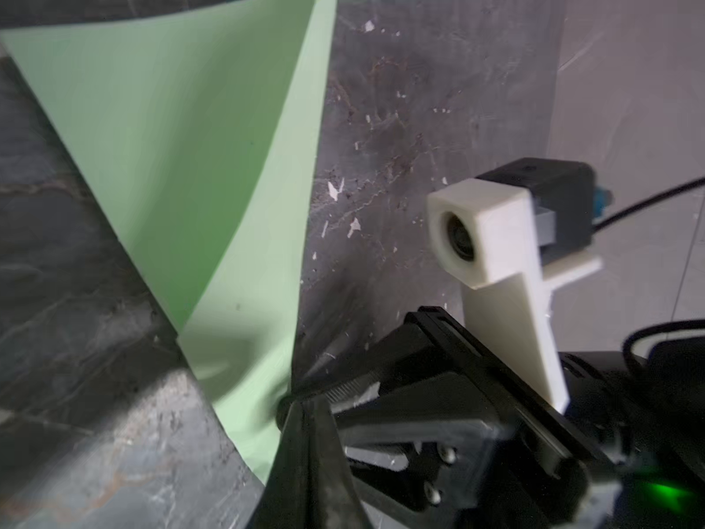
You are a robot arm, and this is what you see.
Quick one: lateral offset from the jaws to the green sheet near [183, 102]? 3.6 centimetres left
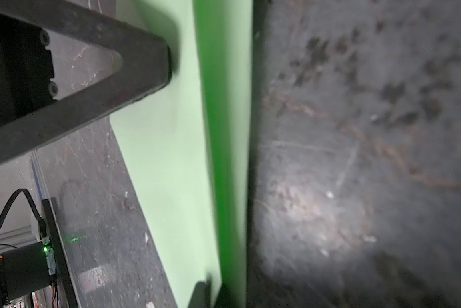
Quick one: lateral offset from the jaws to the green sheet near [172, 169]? 1.6 centimetres left
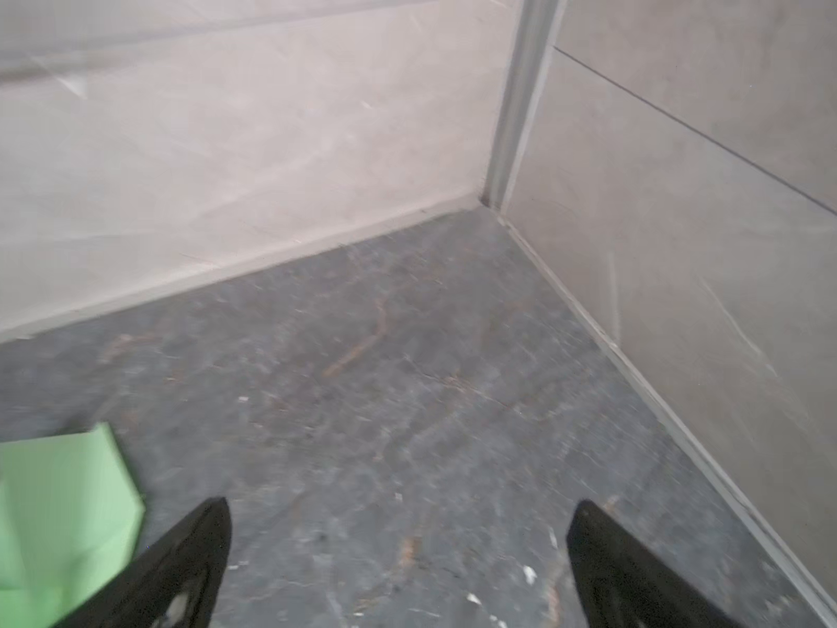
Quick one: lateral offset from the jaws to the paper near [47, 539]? 28.3 centimetres left
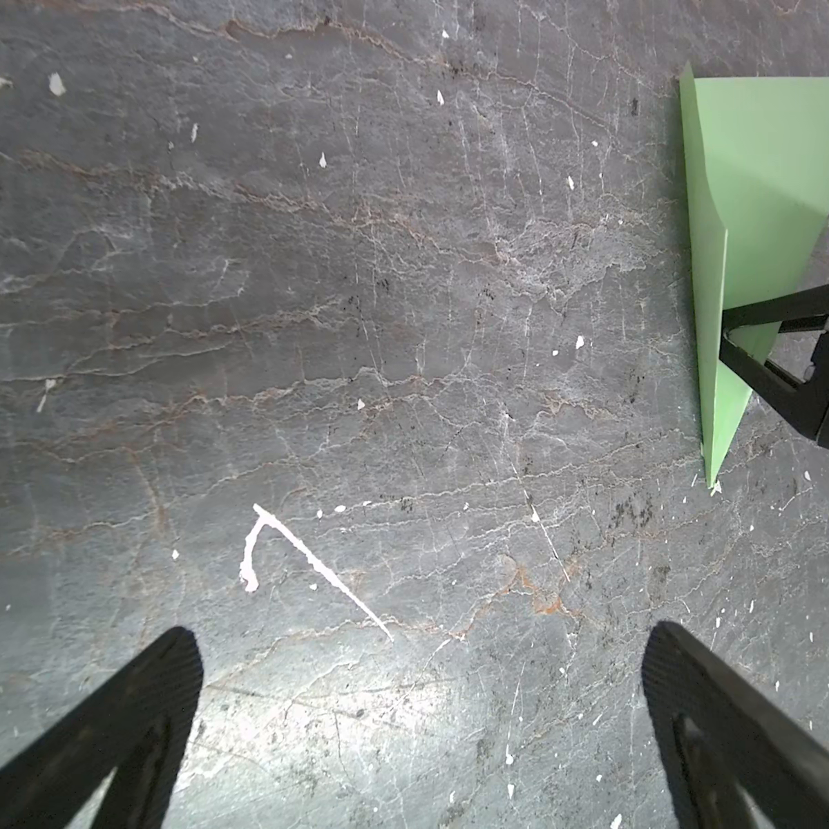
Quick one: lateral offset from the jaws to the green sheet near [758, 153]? 18.7 centimetres right
